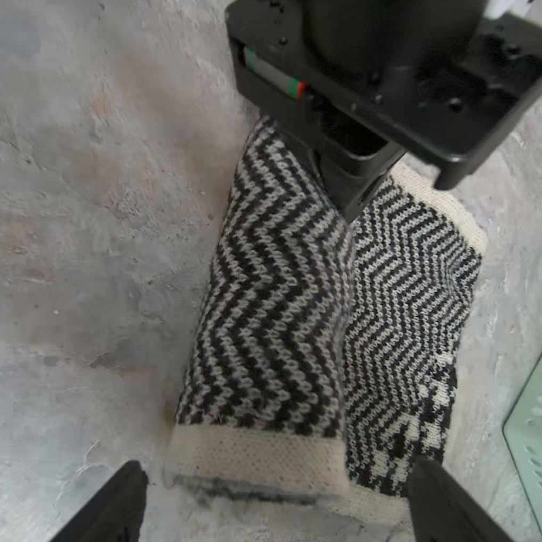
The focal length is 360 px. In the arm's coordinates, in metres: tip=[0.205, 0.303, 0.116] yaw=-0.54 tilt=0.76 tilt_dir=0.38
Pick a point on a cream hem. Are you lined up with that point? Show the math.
Cream hem: at (258, 450)
Spot straight below the gripper: (238, 427)
Offset right in the image ≈ 0.005 m
Offset up in the image ≈ -0.007 m
Image right, in the arm's axes = (cos(yaw), sin(yaw)) = (cos(-0.54), sin(-0.54)) = (0.858, -0.514)
Image up, in the arm's axes = (-sin(yaw), cos(yaw)) = (0.514, 0.858)
Move = offset right * image right + offset up * image up = 0.005 * (0.858, -0.514) + (-0.007) * (0.514, 0.858) = (0.001, -0.009) m
New position = tip + move = (0.205, 0.303) + (0.001, -0.009) = (0.206, 0.294) m
Distance to move = sqrt(0.001^2 + (-0.009)^2) = 0.009 m
Lined up (within 0.02 m)? 0.009 < 0.02, so yes
